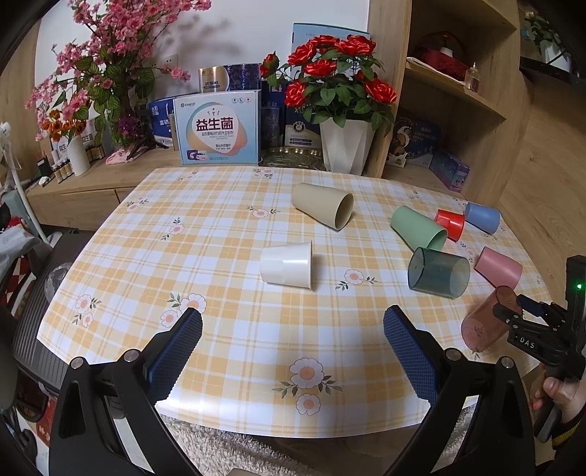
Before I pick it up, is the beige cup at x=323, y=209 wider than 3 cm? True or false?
true
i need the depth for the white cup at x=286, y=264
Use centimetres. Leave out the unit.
28.1
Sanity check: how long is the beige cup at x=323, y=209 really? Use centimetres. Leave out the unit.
12.3
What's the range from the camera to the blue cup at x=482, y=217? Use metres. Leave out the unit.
0.450
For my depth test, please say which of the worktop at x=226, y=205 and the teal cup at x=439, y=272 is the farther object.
worktop
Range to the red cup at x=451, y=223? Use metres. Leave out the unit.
0.399
